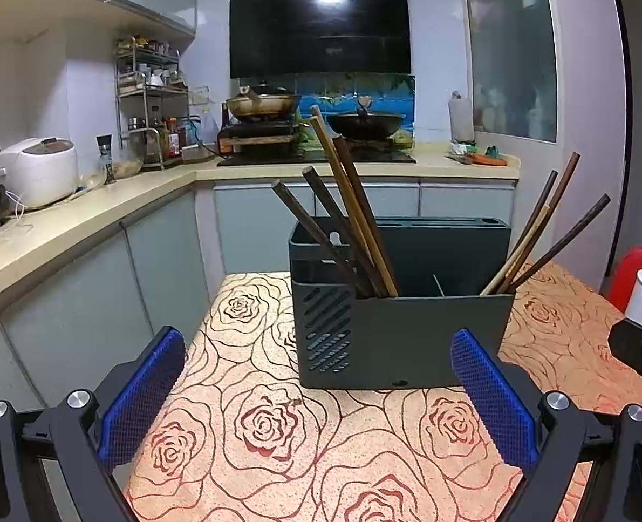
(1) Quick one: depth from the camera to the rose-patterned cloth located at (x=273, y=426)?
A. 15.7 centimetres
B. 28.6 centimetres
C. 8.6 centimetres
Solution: B
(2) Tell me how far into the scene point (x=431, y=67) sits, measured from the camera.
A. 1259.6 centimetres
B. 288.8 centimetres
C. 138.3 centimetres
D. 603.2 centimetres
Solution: C
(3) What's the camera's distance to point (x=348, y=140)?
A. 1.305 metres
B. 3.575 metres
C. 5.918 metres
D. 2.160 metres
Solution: A
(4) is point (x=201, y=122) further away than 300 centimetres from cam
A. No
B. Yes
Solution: A
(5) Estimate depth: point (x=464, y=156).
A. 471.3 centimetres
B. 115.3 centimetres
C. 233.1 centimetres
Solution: B
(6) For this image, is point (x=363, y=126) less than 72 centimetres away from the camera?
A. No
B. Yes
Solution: A
